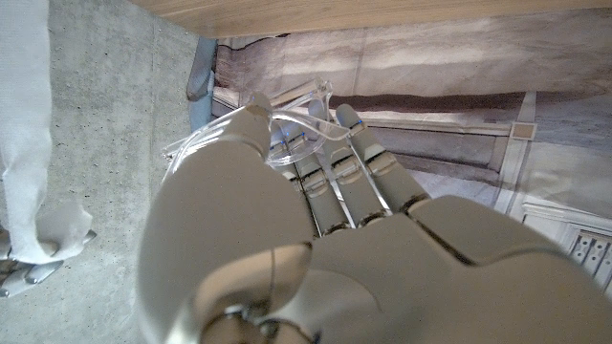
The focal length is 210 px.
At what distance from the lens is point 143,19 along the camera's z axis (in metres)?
0.681

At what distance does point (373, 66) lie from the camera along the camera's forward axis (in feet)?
1.624

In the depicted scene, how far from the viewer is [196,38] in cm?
81.8

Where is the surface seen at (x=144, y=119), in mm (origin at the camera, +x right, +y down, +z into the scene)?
(-550, -186, 749)

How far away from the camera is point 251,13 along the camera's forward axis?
0.552m

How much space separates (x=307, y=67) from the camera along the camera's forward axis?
0.598 m

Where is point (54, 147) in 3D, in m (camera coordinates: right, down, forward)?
(-0.687, -0.077, 0.594)

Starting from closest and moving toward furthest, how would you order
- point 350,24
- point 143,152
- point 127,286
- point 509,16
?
point 509,16, point 350,24, point 143,152, point 127,286

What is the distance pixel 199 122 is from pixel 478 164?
0.884 m

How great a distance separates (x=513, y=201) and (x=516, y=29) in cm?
26.7

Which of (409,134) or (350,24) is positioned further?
(350,24)

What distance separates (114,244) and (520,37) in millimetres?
1202

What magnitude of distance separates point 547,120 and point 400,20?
0.997 ft

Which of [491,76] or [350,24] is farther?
[350,24]

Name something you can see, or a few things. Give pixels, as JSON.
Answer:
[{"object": "bandage", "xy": [24, 124]}]

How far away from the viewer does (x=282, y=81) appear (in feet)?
2.137

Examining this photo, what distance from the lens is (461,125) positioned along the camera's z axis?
39.0 cm

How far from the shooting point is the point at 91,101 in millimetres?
630
